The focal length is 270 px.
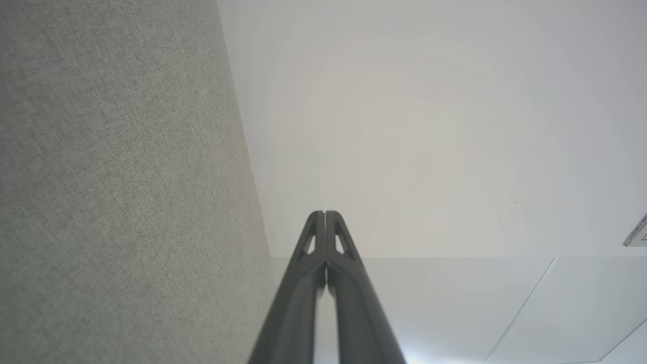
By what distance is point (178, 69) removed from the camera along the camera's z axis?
0.221 m

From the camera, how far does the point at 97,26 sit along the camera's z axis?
0.476ft

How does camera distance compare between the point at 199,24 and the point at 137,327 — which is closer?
the point at 137,327

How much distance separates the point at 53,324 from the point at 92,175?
7.6 cm

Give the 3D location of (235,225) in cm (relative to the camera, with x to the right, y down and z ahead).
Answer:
(-10.9, 5.4, 32.9)

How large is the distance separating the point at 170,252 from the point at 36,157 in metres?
0.112

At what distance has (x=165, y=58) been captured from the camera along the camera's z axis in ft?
0.672

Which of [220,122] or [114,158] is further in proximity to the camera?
[220,122]

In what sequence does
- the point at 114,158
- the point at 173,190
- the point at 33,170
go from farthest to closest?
the point at 173,190 > the point at 114,158 > the point at 33,170

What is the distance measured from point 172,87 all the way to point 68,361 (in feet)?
0.618

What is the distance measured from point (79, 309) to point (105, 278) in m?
0.019

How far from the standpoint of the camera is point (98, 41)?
0.479 ft

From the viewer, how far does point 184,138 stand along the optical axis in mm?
226

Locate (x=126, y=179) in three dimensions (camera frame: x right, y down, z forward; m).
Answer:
(-0.125, -0.002, 0.166)

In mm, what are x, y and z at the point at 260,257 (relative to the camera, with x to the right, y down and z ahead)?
(-101, 122, 430)

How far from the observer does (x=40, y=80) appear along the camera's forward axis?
0.117 m

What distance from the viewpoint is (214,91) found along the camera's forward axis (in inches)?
11.20

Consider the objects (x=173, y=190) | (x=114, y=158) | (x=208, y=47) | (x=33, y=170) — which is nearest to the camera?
(x=33, y=170)

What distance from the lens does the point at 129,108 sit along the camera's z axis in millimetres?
169

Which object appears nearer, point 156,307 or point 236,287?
point 156,307

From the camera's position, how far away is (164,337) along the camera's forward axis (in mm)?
200

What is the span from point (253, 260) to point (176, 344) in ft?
0.581

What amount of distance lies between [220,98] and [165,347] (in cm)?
24.3
